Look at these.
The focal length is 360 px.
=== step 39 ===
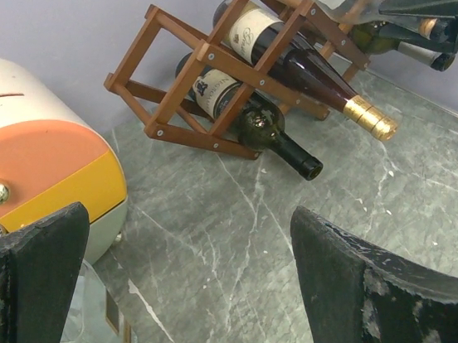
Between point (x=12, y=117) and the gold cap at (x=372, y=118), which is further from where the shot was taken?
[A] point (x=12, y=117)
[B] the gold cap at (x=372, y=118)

[B]

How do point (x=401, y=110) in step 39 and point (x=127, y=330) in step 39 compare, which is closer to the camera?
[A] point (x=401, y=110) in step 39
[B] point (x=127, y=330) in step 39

[B]

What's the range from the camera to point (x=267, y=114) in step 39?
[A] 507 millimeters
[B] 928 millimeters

[A]

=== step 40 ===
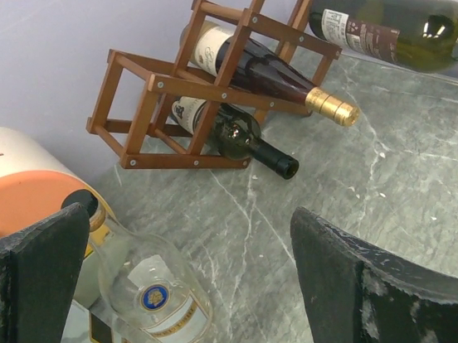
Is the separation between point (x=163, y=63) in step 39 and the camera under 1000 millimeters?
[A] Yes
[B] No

[A]

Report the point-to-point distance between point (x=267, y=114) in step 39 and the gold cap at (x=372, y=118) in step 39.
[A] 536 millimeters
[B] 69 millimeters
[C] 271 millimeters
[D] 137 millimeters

[D]

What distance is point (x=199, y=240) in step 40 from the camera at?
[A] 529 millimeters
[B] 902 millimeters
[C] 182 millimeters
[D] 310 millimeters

[A]

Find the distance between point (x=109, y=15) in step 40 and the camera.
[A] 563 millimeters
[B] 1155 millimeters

[A]

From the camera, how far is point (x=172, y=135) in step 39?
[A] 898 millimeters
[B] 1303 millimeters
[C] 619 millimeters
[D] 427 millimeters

[D]

